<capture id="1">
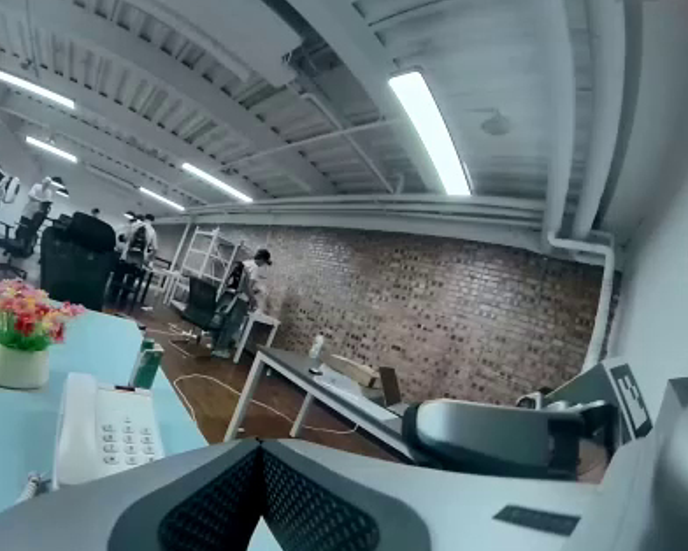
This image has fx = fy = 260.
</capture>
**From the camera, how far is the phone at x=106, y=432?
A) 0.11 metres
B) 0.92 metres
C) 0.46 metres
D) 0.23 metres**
D

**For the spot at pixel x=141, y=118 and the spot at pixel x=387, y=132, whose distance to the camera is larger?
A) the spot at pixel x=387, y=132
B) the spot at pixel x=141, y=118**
B

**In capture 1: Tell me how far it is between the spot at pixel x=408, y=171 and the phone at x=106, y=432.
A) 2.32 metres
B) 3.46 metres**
B

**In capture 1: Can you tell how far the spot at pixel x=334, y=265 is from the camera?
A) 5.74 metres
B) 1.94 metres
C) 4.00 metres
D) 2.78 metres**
C

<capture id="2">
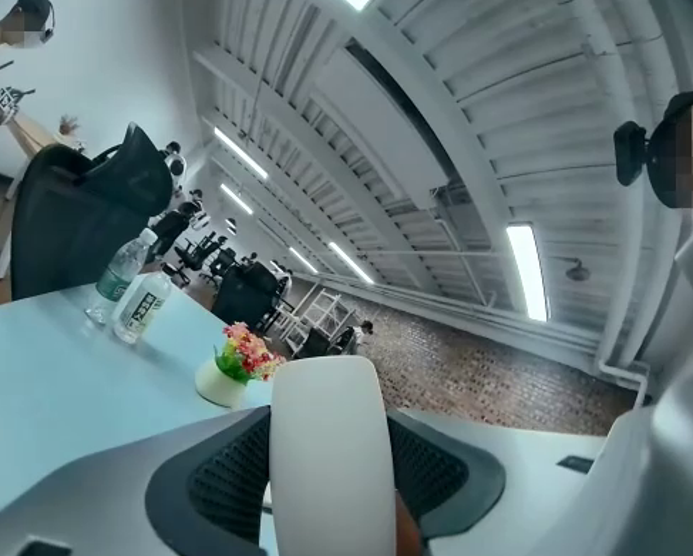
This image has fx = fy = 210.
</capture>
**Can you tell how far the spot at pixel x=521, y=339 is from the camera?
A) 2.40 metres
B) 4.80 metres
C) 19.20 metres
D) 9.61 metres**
A

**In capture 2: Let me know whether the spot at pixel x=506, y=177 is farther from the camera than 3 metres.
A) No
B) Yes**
A

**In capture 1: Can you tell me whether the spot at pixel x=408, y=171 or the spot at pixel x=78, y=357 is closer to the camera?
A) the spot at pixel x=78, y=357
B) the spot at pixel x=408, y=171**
A

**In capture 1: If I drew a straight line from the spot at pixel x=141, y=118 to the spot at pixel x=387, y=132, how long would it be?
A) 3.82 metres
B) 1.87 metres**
A

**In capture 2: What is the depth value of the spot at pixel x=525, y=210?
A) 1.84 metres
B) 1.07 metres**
A

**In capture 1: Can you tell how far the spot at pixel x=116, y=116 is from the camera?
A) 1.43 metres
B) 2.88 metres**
B

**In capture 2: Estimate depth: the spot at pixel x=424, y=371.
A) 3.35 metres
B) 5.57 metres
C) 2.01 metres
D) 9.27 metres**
A

